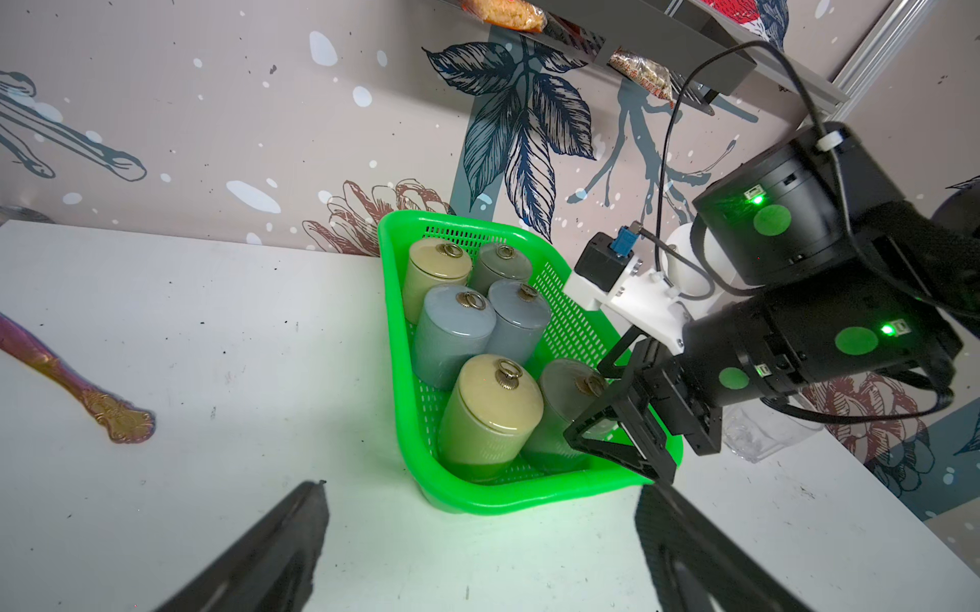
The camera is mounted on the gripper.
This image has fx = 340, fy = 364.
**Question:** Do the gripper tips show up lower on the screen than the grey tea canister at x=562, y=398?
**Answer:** yes

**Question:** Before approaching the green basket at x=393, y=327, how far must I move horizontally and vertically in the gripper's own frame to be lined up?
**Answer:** left: 3.1 in / down: 2.7 in

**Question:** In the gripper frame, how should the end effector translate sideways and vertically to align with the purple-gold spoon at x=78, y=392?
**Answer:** left: 12.9 in / down: 4.0 in

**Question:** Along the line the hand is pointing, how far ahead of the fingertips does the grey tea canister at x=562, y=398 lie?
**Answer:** 7.0 in

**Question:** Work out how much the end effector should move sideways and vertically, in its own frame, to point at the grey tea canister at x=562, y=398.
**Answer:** right: 2.8 in / down: 5.1 in

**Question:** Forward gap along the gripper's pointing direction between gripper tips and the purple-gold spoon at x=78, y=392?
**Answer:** 6.0 in

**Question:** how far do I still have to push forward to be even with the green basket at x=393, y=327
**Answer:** 7.7 in

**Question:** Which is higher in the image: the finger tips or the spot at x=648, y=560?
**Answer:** the finger tips

